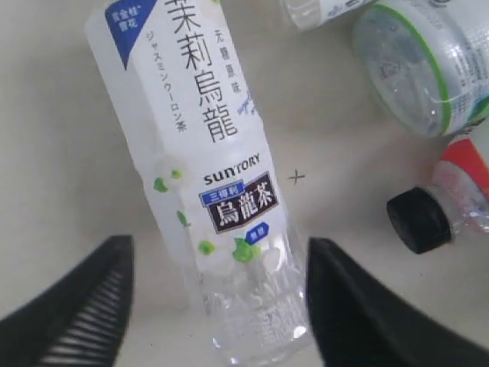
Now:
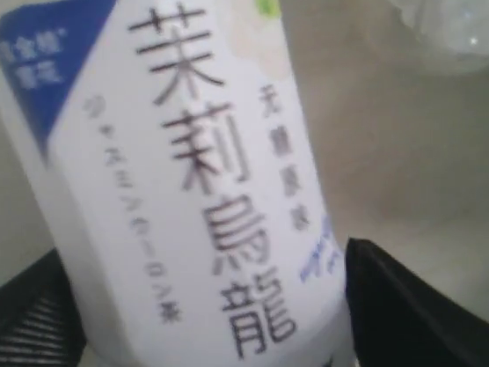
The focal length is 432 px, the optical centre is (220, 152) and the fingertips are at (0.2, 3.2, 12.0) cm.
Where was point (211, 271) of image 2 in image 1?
[198, 104]
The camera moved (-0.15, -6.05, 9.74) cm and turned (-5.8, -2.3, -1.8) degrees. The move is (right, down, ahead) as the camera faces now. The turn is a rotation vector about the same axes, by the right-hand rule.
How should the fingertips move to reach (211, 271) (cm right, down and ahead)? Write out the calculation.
Match in image 1: (198, 104)
Lens distortion: small
Corrected for the turn = (198, 104) rotated by (5.8, 2.3, 1.8) degrees = (217, 59)
Parallax in y = 59 - 271 = -212 px
Pixels from centre = 59 - 152 = -93 px
Depth = (focal length * move down - pixels from centre * move ahead) / parallax = (432 * (-6.05) - (-93) * 9.74) / (-212) = (-2613.6 - (-905.82)) / (-212) = -1707.78 / (-212) = 8.1 cm
Right of the camera = (x - centre x) * depth / focal length = (211 - 220) * 8.1 / 432 = -0.2 cm
Down from the camera = (y - centre y) * depth / focal length = (271 - 152) * 8.1 / 432 = 2.2 cm
Offset = (right, down, depth) - fingertips = (-0.2, 2.2, 8.1) - (0.2, 3.2, 12.0) = (-0.4, -1.0, -3.9) cm
Would closing now pinch that exact spot? no
